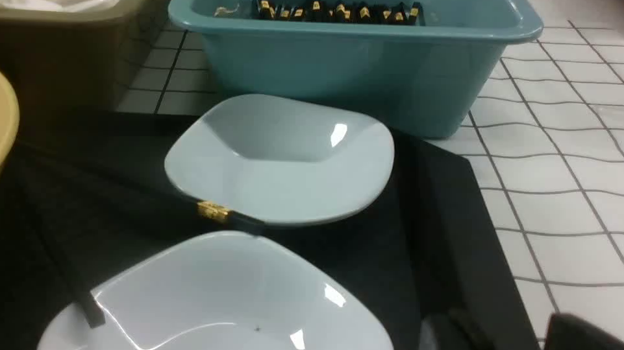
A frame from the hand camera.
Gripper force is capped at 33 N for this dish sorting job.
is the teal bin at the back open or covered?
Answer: The teal bin is open at the top.
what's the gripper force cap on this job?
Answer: The gripper force is capped at 33 N.
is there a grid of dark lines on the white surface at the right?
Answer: Yes, there is
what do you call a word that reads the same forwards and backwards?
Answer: A palindrome
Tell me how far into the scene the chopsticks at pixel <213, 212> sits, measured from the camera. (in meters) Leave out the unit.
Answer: 0.30
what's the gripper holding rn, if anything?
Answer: Nothing that I can see
